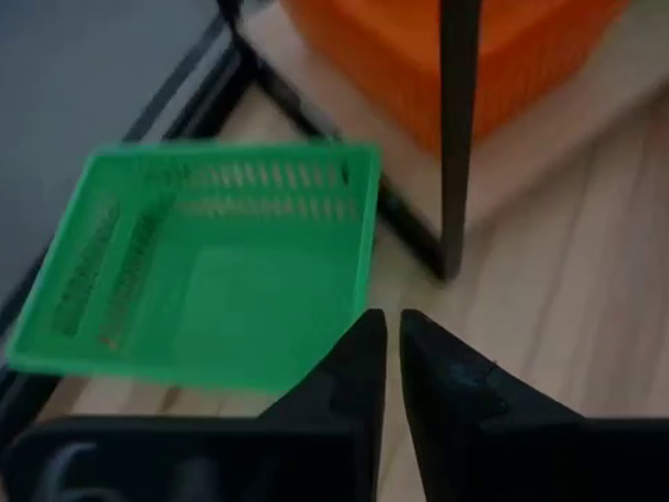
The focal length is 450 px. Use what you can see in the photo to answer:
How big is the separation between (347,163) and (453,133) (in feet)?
0.310

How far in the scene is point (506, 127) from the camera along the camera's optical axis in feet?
0.664

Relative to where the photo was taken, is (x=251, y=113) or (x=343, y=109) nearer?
(x=343, y=109)

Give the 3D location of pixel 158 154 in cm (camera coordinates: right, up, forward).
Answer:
(-8.7, 4.8, 22.8)

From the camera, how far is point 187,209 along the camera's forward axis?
0.269 metres

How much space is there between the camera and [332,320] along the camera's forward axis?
0.746 ft

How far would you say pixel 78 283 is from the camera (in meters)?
0.227

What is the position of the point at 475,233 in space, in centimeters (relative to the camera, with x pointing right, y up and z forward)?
(7.4, 0.9, 23.2)

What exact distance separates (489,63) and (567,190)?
0.122m

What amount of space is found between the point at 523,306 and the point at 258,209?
15.0cm

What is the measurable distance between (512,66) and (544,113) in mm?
61

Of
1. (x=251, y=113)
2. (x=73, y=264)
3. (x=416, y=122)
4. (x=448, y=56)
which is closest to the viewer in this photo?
(x=448, y=56)

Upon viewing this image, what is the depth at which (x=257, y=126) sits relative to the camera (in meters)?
0.299

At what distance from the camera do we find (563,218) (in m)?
0.226

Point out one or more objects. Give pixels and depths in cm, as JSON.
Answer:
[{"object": "lone green basket", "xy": [209, 265], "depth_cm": 25.5}, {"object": "black post", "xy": [456, 140], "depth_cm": 12.4}]

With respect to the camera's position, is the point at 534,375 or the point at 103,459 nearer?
the point at 103,459

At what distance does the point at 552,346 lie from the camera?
0.200 metres

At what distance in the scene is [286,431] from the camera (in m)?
0.034
